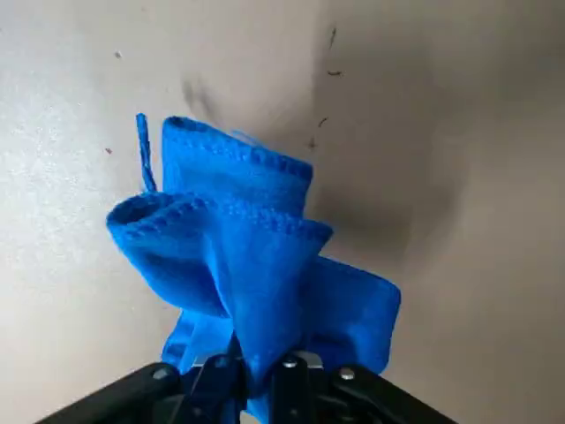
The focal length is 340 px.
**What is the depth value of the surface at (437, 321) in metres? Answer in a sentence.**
I'd estimate 0.275 m.

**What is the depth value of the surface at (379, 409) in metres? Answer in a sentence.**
I'd estimate 0.087 m.

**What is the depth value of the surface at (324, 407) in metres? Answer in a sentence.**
I'd estimate 0.098 m.

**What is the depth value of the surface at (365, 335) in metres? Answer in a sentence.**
I'd estimate 0.138 m.

